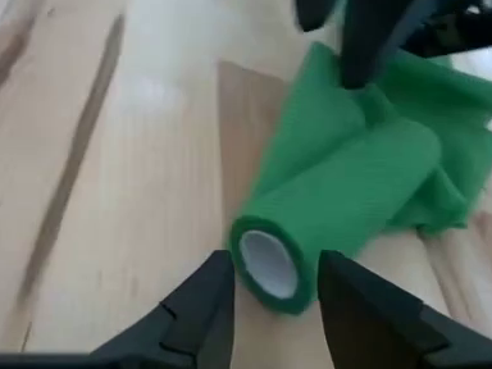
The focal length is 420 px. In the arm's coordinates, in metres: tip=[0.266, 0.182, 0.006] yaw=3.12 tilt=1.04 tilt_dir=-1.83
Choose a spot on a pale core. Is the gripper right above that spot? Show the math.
Pale core: at (269, 267)
Spot straight below the gripper: (245, 305)
Offset right in the picture ≈ 0.004 m
Offset up in the picture ≈ 0.009 m
Picture right, in the arm's axes = (cos(yaw), sin(yaw)) = (cos(3.12), sin(3.12)) = (-1.000, 0.022)
Picture up, in the arm's axes = (-sin(yaw), cos(yaw)) = (-0.022, -1.000)
Move = offset right × picture right + offset up × picture up = 0.004 × (-1.000, 0.022) + 0.009 × (-0.022, -1.000) = (-0.004, -0.009) m
Target = tip + move = (0.266, 0.182) + (-0.004, -0.009) = (0.262, 0.173) m
Distance to move = √((-0.004)² + (-0.009)²) = 0.010 m
Lined up (within 0.02 m)? 0.010 < 0.02, so yes
